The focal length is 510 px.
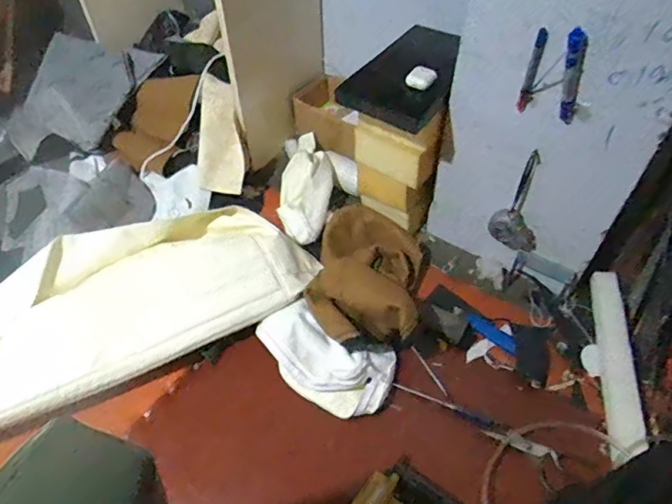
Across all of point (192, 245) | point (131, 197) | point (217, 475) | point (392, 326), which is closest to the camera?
point (217, 475)

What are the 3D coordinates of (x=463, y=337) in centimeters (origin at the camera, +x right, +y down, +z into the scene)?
(24.2, 16.1, 96.6)

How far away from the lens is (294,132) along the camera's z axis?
1.28 m

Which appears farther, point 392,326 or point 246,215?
point 246,215

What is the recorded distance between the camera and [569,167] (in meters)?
0.92

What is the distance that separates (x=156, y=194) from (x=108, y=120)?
0.22 m

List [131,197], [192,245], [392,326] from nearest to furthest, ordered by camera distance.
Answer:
1. [392,326]
2. [192,245]
3. [131,197]

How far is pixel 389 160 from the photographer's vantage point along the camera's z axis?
1.00 meters

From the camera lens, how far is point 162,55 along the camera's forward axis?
1.25 meters

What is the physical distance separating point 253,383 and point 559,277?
0.64m

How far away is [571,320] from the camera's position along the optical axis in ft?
3.24

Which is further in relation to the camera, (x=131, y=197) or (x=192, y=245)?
(x=131, y=197)

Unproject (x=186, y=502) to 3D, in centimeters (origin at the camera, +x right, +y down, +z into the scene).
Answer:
(-22.9, 38.4, 78.3)

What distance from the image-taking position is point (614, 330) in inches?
38.03

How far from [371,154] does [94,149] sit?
27.22 inches

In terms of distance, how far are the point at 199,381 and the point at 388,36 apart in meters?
0.85

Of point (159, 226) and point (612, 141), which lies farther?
point (159, 226)

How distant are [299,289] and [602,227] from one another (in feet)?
1.94

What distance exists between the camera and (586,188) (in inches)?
37.27

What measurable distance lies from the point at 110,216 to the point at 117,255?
0.418ft

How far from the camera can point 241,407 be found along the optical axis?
87.4 centimetres

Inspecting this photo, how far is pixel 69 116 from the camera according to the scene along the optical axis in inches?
48.86

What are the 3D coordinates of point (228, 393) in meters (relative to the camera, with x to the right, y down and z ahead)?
(-0.187, 0.246, 0.887)
